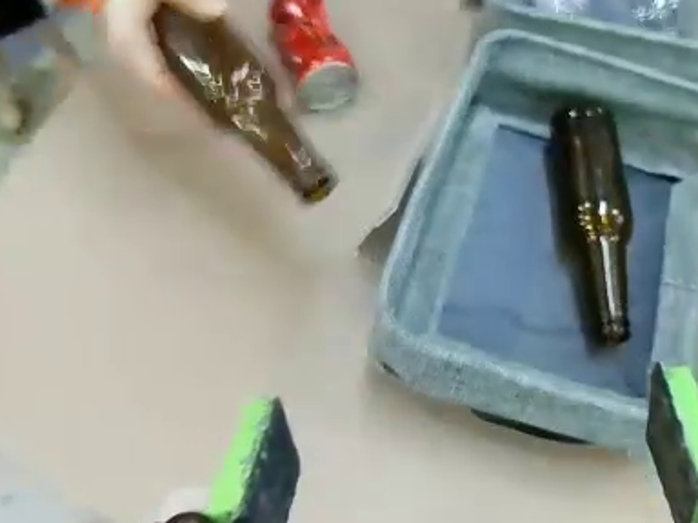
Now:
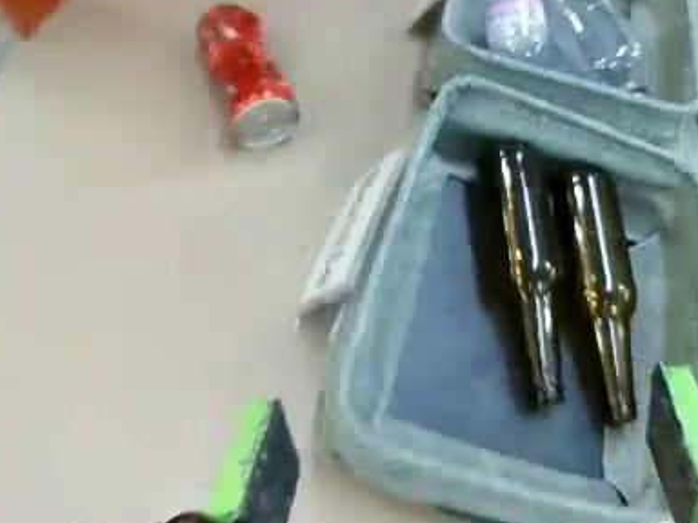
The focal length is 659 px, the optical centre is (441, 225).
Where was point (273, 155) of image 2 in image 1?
[336, 115]
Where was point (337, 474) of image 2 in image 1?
[389, 385]
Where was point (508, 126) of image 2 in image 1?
[547, 73]
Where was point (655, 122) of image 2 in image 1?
[692, 62]
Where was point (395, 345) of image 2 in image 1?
[446, 272]
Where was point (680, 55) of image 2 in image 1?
out of view
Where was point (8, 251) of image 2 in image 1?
[102, 206]
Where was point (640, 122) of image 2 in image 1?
[678, 63]
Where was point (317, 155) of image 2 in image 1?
[377, 113]
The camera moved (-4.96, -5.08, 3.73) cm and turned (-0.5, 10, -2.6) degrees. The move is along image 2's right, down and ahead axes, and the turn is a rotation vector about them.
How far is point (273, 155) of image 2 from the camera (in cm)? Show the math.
Match in image 1: (336, 115)
Lens distortion: small
With the camera's turn undone = (336, 115) rotated by (0.5, -10, 2.6) degrees = (219, 97)
Shift in y = 97 - 155 = -58 px
Pixels from centre = 97 - 225 = -128 px
Depth = (focal length · move down - pixels from centre · move ahead) / shift = (659 · (-5.08) - (-128) · 3.73) / (-58) = (-3347.72 - (-477.44)) / (-58) = -2870.28 / (-58) = 49.5 cm
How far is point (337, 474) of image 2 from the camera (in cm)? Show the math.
Match in image 1: (389, 385)
Lens distortion: too large to triangulate
Estimated depth ≈ 37.6 cm
